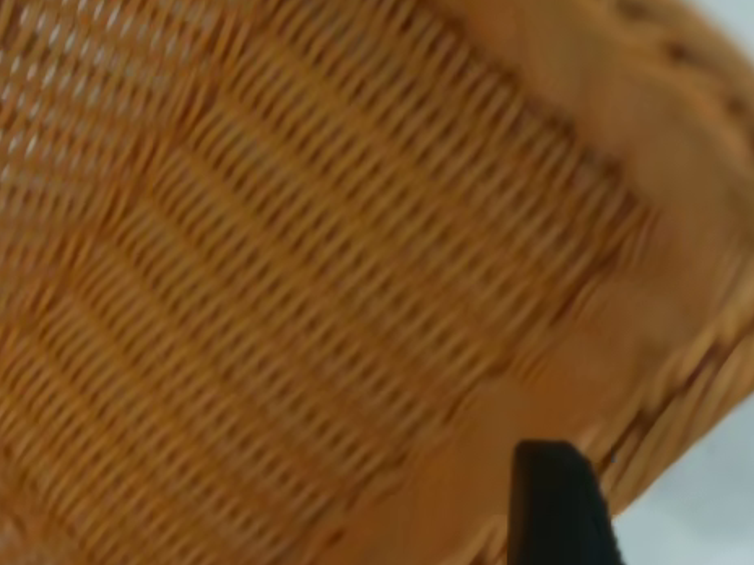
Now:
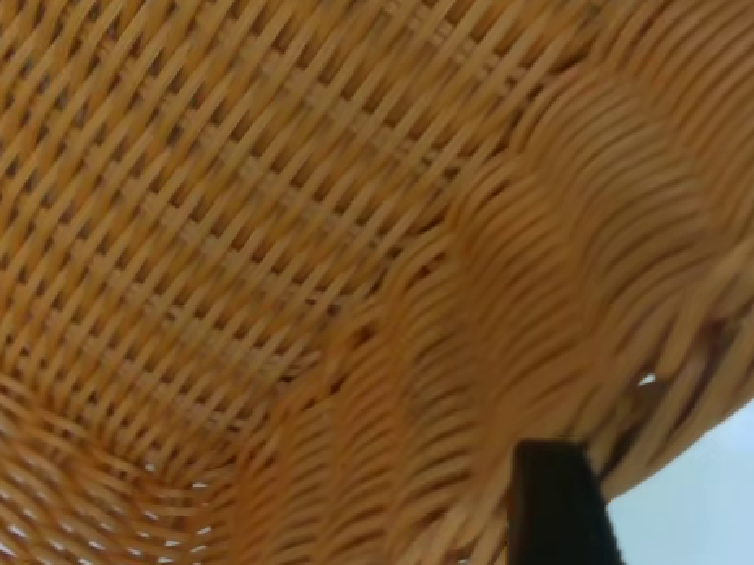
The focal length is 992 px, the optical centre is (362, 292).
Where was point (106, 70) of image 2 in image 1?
[192, 323]
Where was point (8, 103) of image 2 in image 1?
[120, 334]
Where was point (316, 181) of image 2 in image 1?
[319, 419]
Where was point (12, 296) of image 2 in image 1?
[84, 471]
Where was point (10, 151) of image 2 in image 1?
[112, 366]
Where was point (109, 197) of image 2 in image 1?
[173, 408]
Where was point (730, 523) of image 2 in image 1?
out of view
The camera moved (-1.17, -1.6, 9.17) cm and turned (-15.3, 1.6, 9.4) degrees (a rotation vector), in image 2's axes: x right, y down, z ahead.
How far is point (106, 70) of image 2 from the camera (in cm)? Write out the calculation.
Same point in image 1: (192, 323)
Lens distortion: small
Corrected for the turn = (192, 323) rotated by (15.3, -1.6, -9.4) degrees = (144, 85)
Disparity in x = 144 − 106 = 38 px
Pixels from centre = 144 − 362 = -218 px
Depth = (focal length × move right − pixels from centre × move ahead) ÷ disparity = (992 × (-1.17) − (-218) × 9.17) ÷ 38 = (-1160.64 − (-1999.06)) ÷ 38 = 838.42 ÷ 38 = 22.1 cm
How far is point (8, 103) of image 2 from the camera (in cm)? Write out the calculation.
Same point in image 1: (120, 334)
Lens distortion: small
Corrected for the turn = (120, 334) rotated by (15.3, -1.6, -9.4) degrees = (74, 109)
Disparity in x = 74 − 8 = 66 px
Pixels from centre = 74 − 362 = -288 px
Depth = (focal length × move right − pixels from centre × move ahead) ÷ disparity = (992 × (-1.17) − (-288) × 9.17) ÷ 66 = (-1160.64 − (-2640.96)) ÷ 66 = 1480.32 ÷ 66 = 22.4 cm
